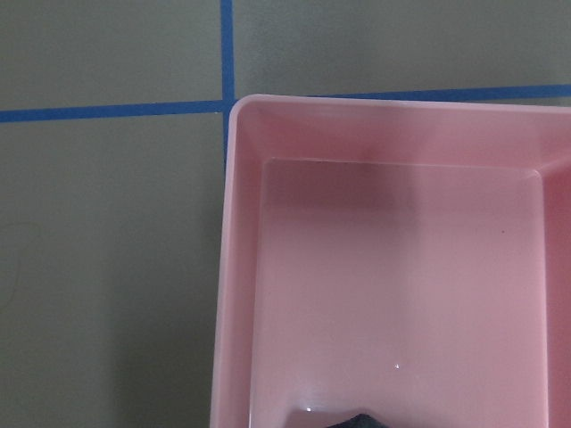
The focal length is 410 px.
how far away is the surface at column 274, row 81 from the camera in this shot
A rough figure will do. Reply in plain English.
About 340 mm from the camera.

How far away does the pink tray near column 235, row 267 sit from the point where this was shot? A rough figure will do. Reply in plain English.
Depth: 242 mm.

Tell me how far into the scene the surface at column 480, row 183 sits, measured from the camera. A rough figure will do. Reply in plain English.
327 mm from the camera.

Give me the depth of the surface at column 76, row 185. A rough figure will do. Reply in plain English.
Approximately 334 mm.

